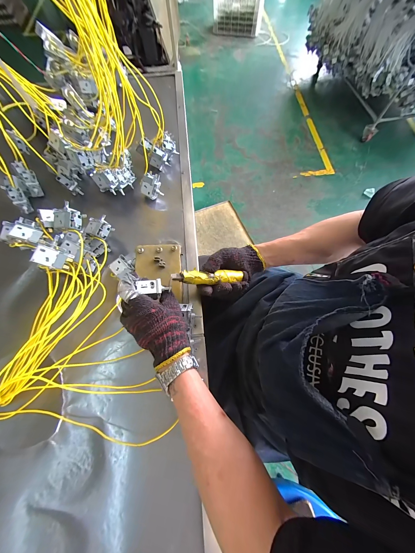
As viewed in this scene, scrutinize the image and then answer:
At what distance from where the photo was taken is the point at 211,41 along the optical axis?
179.7cm

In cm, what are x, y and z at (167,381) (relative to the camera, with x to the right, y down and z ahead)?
(-5.6, 14.6, 27.3)

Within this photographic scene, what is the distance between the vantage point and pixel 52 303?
1.156ft

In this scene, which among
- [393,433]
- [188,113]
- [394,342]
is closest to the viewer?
[393,433]

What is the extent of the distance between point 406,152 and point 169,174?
1.839m

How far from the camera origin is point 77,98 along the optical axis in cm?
45.7

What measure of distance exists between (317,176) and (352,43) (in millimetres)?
753

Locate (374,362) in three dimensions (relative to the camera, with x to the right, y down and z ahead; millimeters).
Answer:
(150, 78, 177)

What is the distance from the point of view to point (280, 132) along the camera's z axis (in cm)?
144.4

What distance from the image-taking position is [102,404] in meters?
0.337

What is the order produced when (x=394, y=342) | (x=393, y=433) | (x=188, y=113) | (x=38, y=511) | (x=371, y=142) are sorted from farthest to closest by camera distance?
(x=188, y=113) > (x=371, y=142) > (x=38, y=511) > (x=394, y=342) > (x=393, y=433)

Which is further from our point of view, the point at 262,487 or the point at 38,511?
the point at 38,511

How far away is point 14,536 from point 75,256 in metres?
0.425

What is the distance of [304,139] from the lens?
1.449 metres

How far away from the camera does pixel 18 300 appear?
42.6 cm

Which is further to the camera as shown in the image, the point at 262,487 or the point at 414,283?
the point at 262,487

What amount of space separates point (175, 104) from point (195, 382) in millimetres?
778

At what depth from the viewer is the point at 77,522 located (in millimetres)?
288

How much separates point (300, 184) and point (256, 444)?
1515 mm

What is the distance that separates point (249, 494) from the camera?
7.84 inches

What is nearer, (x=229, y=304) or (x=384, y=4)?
(x=229, y=304)

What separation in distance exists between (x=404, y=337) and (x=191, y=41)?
2.840 m

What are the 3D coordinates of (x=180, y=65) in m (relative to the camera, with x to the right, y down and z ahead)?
(-0.225, -1.769, 1.642)
